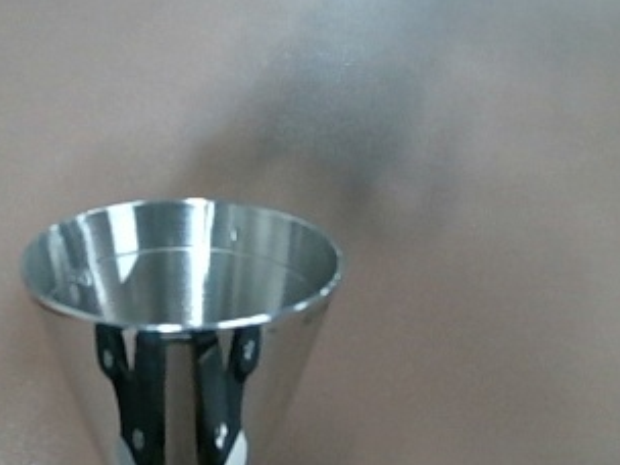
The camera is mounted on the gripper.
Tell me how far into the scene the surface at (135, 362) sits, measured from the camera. about 9.7 cm
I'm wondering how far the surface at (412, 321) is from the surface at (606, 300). about 11.0 cm
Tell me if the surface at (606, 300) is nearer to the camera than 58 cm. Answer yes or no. yes
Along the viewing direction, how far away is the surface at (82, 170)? about 34.8 cm
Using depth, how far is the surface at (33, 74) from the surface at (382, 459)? about 25.7 cm
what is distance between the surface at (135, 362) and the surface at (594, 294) about 33.1 cm
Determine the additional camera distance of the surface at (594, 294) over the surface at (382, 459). about 10.7 cm
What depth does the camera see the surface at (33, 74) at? about 39.2 cm
